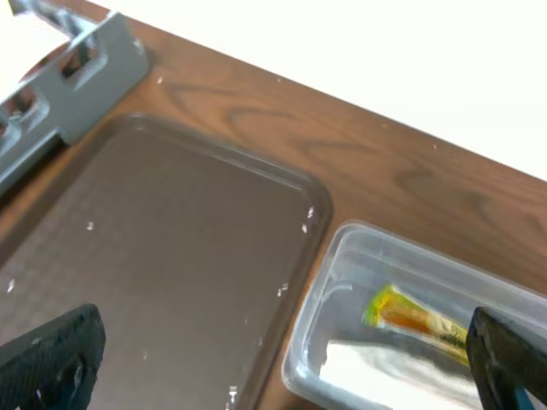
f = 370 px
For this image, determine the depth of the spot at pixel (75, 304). 361mm
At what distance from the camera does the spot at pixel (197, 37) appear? 549mm
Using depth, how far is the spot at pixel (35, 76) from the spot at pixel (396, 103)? 414mm
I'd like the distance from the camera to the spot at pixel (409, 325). 345mm
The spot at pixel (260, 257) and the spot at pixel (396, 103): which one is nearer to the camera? the spot at pixel (260, 257)
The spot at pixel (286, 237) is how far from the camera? 408mm
